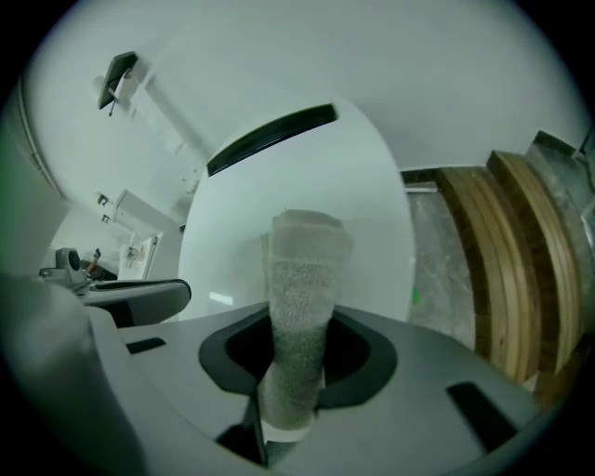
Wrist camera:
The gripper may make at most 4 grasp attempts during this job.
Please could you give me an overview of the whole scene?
A wide, round-edged view shows a gripper holding a pale, towel-like item over a smooth white surface with a dark slot. Brown, wooden-looking stepped strips are on the right, and pale walls and some white furnishings are in the background.
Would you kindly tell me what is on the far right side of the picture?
It is a set of brown, wooden-looking stepped strips with lighter and darker bands.
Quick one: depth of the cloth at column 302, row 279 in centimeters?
7.1 cm
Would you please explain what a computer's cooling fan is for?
It moves air through the computer to carry heat away from its parts.
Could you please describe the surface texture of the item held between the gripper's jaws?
Fuzzy and speckled
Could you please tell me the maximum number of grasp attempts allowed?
At most 4 grasp attempts are allowed.
